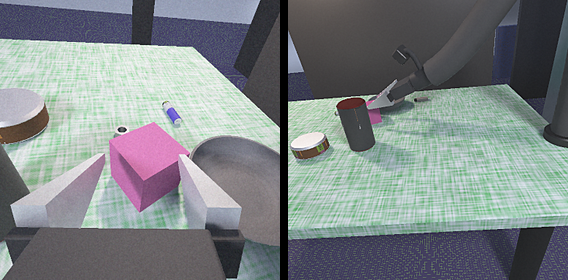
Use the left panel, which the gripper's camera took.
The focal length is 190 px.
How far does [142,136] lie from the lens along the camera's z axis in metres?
0.20

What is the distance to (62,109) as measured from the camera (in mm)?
314

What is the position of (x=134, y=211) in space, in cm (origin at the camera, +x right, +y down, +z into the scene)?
(-0.4, 7.3, 19.7)

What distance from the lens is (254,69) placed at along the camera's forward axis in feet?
2.31

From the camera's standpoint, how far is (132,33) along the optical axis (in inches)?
77.70

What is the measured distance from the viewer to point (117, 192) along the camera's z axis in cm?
21.2

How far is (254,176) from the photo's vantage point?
9.09 inches

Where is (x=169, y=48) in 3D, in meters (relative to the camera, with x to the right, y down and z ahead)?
(0.089, -0.272, 0.568)

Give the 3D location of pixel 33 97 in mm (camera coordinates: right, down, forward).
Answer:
(-140, -56, 270)

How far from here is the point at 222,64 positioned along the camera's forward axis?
7.968 ft

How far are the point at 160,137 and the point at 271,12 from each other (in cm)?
239.8

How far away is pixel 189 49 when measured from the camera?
580mm

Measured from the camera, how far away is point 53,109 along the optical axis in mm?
312

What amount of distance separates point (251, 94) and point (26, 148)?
77.4 cm
